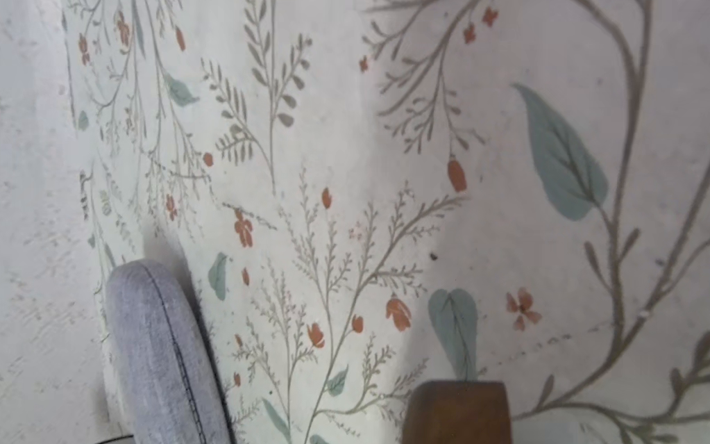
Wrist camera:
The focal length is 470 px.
Question: What is the Euclidean distance between the spot at (17, 21) and the spot at (266, 218) (cm)? Reply in plain English.
Answer: The spot at (17, 21) and the spot at (266, 218) sit about 29.2 centimetres from each other.

Question: Along the viewing direction, how far away is the spot at (145, 7) (cm)? Reply in plain English.
Answer: Measured from the camera, the spot at (145, 7) is 25.8 centimetres away.

Question: Now find how far the spot at (441, 260) is from the spot at (484, 265). [cm] Reply in plain English.
Answer: In the real scene, the spot at (484, 265) and the spot at (441, 260) are separated by 1.6 centimetres, point to point.

Question: Could you estimate how far the spot at (565, 353) is from the camera (cm)? Reply in plain English.
Answer: From where the picture was taken, the spot at (565, 353) is about 10.7 centimetres away.

Question: Quick one: depth of the spot at (266, 218) (cm)? Reply in plain English.
Answer: The distance between the lens and the spot at (266, 218) is 21.0 centimetres.

Question: What is the depth value of the spot at (17, 21) (cm)? Reply in plain English.
Answer: From where the picture was taken, the spot at (17, 21) is about 38.9 centimetres away.

Question: Give the depth of the spot at (472, 214) relative to the camera. [cm] Reply in plain English.
Answer: The spot at (472, 214) lies at roughly 12.3 centimetres from the camera.

